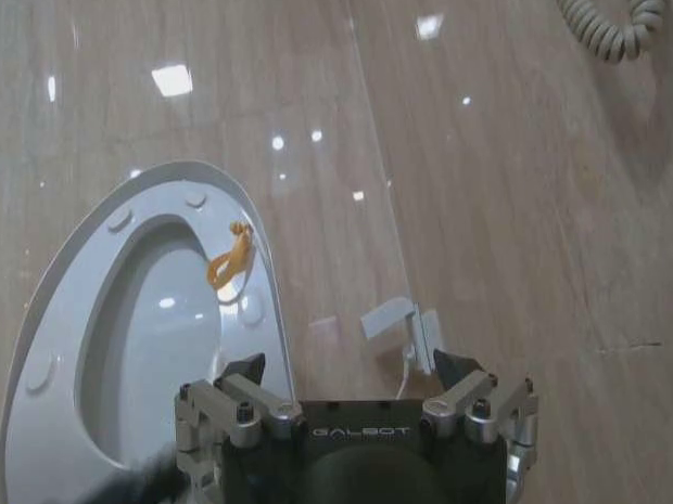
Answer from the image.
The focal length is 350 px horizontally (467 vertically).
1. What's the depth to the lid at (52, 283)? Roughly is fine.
563mm
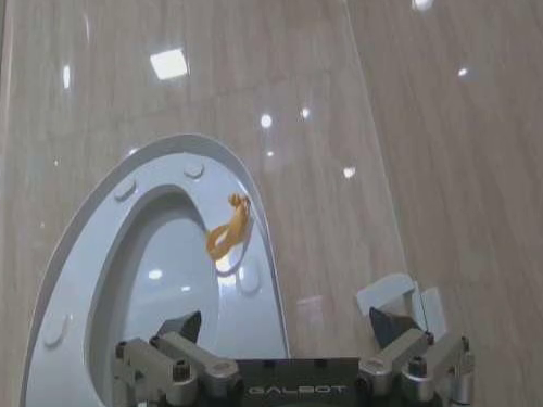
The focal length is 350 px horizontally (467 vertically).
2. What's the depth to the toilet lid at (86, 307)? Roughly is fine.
542mm
